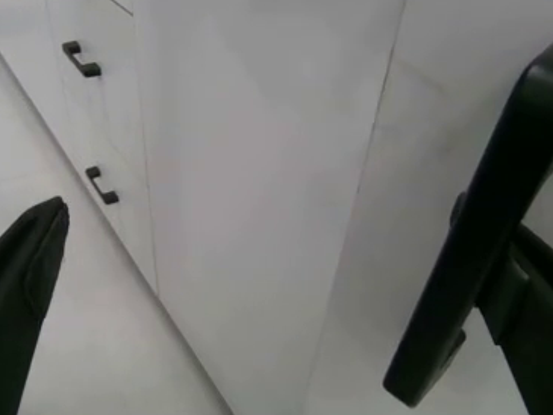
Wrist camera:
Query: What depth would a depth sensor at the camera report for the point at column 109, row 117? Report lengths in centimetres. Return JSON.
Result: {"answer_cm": 67.3}
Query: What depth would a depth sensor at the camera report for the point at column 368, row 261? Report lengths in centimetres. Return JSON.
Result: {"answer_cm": 28.9}
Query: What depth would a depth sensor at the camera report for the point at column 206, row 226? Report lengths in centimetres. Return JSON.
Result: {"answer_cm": 48.8}
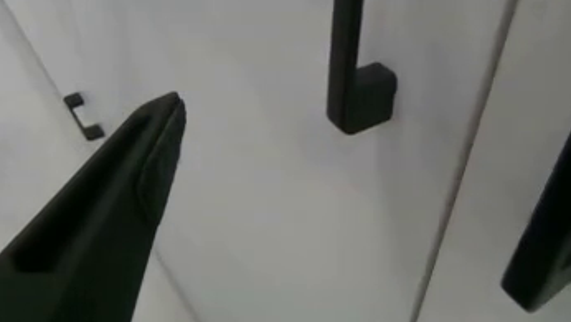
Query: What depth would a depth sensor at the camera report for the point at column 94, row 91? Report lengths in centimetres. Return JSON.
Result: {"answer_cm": 68.8}
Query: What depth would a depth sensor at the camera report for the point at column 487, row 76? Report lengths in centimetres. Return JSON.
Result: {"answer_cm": 13.1}
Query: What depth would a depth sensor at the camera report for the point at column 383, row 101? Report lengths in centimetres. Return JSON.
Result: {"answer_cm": 16.7}
